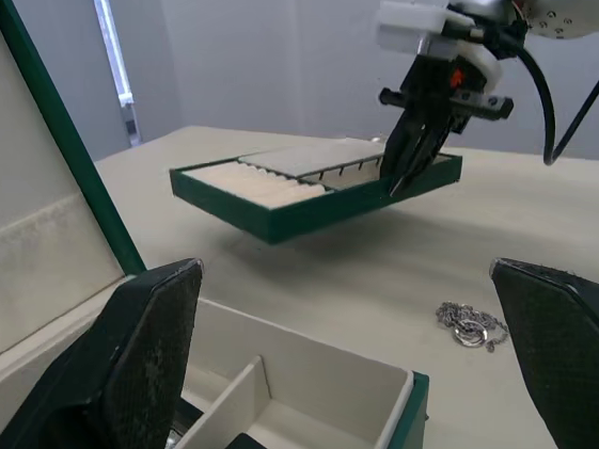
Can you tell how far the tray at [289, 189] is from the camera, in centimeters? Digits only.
30.3
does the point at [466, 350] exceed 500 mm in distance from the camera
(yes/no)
no
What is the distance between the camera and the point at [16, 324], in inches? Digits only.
8.4
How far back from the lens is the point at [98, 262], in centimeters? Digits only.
24.9
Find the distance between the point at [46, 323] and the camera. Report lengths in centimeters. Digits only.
22.4
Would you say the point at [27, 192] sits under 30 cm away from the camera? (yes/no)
yes
